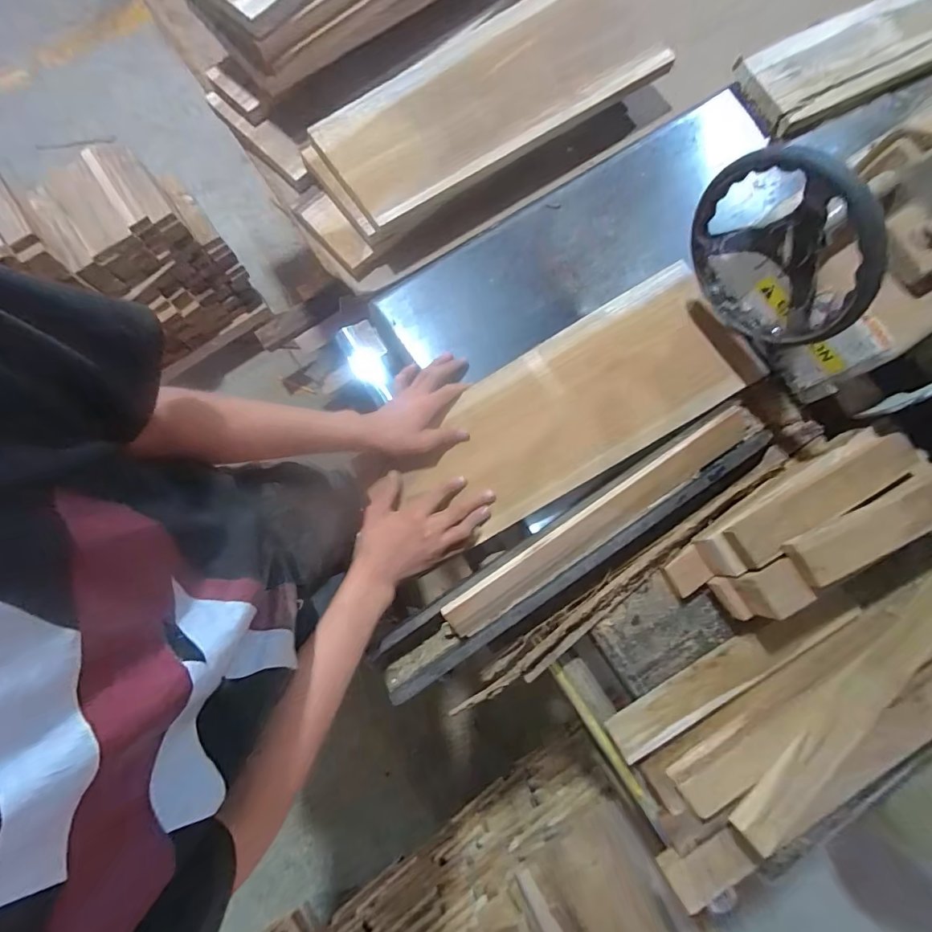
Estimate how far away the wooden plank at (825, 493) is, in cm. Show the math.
Endpoints: (733, 549), (906, 440)
Physical span: about 23.5 cm
Span in pixels = sqrt((906 - 733)^2 + (549 - 440)^2) = 204 px
Focal length: about 450 px
Depth = focal length * physical span / span in pixels = 450 * 23.5 / 204 = 51.8 cm
